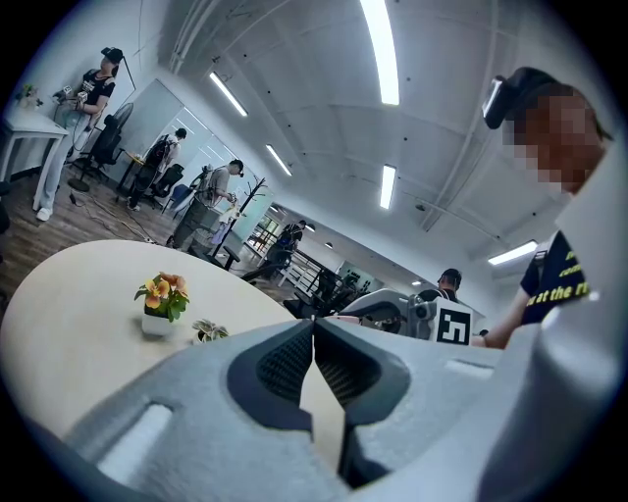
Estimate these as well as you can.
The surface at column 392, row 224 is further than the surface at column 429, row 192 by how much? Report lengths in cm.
Looks like 129 centimeters.
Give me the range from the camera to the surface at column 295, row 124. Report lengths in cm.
Estimated at 323 centimeters.
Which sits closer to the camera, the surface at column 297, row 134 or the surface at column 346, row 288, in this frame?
The surface at column 346, row 288, I think.
